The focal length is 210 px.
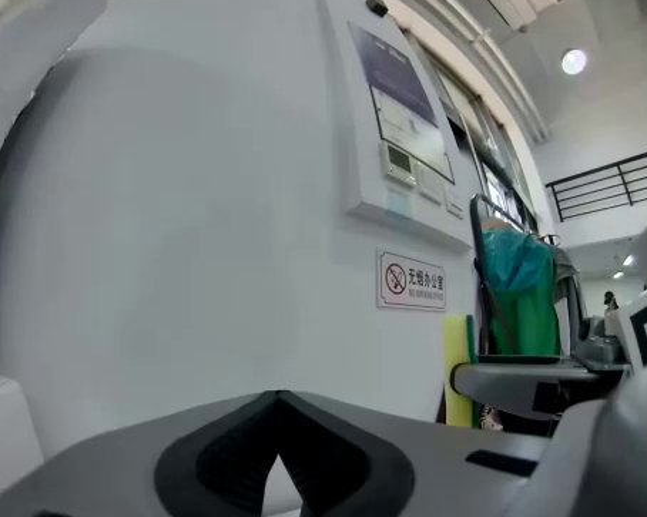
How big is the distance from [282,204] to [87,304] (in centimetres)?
32.6

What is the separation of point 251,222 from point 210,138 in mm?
166

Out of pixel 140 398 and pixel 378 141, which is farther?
pixel 378 141

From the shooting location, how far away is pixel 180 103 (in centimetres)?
29.3

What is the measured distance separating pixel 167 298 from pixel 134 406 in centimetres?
15.6

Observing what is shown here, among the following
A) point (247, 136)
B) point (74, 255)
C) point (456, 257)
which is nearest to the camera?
point (74, 255)

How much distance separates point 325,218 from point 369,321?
0.207 metres

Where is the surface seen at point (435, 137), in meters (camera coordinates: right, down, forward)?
(0.358, -0.379, 0.633)

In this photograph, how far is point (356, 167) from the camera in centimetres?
41.5

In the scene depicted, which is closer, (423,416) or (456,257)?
(423,416)

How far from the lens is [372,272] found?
0.429 meters

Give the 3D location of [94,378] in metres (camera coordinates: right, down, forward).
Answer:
(-0.280, 0.145, 0.147)

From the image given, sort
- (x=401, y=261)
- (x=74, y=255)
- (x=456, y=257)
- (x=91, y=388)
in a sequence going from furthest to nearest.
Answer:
(x=456, y=257), (x=401, y=261), (x=74, y=255), (x=91, y=388)

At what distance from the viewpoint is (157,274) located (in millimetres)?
227

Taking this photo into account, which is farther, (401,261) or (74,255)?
(401,261)

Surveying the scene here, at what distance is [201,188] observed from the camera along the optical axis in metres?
0.286

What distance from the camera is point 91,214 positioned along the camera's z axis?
0.623 ft

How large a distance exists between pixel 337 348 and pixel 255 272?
0.188 metres

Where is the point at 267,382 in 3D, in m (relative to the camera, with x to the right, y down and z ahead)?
(-0.077, 0.182, 0.275)

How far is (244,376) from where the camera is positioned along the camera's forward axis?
25.9cm

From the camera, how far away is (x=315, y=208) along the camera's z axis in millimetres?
388

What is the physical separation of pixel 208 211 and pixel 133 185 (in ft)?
0.396

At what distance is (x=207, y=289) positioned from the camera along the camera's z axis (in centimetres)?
26.0
